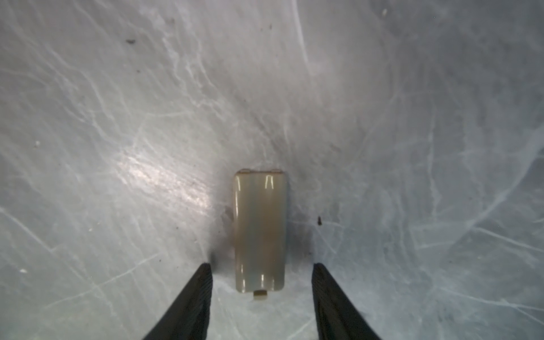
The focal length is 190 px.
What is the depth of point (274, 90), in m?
0.075
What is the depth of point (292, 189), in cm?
8.8
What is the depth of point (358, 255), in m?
0.101
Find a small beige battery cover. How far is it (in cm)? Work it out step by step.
Location: (259, 188)
Edge pixels: (260, 171), (260, 299)
Size in pixels = 299 − 171 = 128 px
Real size ≈ 6.0 cm
Distance = focal length × real size ÷ size in pixels = 190 × 6.0 ÷ 128 = 8.9 cm
